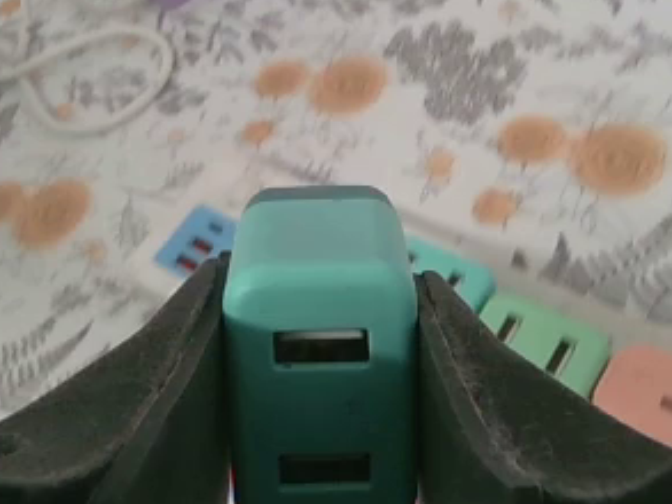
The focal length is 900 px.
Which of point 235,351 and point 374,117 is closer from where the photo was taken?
point 235,351

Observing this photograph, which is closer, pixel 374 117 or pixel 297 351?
pixel 297 351

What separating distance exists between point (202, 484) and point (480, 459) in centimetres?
3.0

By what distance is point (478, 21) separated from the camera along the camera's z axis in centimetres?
46.4

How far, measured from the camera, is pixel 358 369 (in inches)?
4.73

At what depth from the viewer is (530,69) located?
0.434 meters

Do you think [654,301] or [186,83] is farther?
[186,83]

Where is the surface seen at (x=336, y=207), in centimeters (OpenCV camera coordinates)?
(0.0, -0.7, 14.3)

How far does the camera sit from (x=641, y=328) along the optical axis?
346 millimetres

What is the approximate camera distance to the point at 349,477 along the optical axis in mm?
127

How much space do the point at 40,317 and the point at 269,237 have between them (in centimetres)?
34.5

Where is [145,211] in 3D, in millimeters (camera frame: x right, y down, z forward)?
(-98, -21, 464)

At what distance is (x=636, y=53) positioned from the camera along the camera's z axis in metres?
0.419

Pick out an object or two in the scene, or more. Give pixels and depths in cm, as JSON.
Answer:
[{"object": "teal plug", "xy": [322, 360], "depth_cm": 12.1}]

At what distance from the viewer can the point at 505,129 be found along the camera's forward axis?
0.419 m

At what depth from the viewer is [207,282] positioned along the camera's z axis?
0.134 metres

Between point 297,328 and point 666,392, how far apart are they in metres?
0.169

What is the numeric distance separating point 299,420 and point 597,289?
0.261 metres
